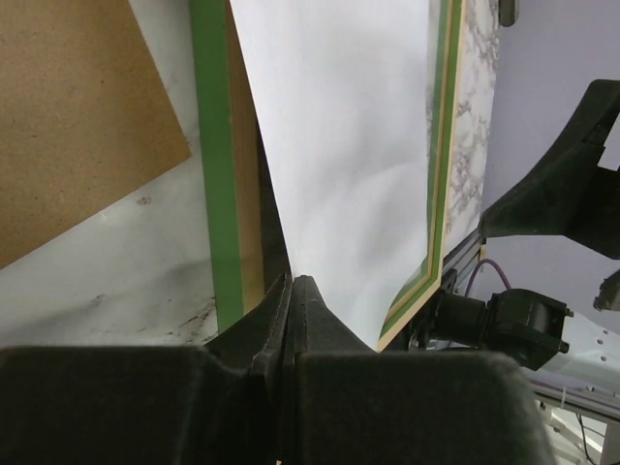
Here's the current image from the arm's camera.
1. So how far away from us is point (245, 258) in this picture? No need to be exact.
17 cm
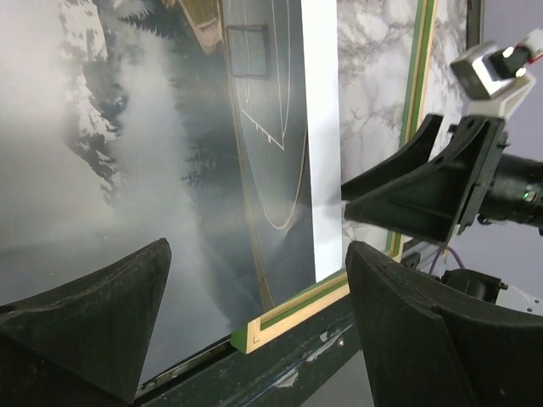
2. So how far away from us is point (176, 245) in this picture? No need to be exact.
22 cm
